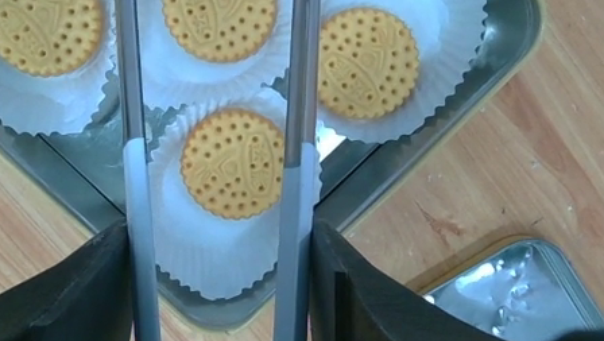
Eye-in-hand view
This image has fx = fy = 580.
<question>Can you tell if the point at [467, 231] is closer to the camera than the point at [3, 53]?</question>
<answer>No</answer>
<question>How far is the point at [50, 260] from me, looking through this camera?</question>
<answer>26.8 cm</answer>
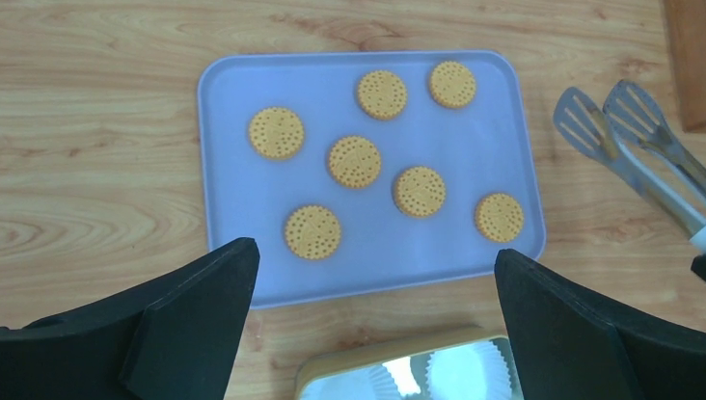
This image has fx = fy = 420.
<question>How far is the tray seen at [234, 201] from me, looking through this camera?</question>
<answer>36.5 cm</answer>
